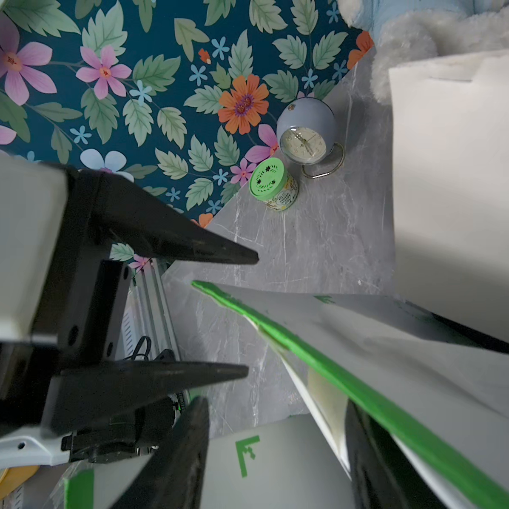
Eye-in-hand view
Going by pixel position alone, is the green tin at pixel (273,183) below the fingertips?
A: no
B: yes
A
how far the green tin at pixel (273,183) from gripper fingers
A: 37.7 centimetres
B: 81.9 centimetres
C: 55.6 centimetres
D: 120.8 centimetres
A
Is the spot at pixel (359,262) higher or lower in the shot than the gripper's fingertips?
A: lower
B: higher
B
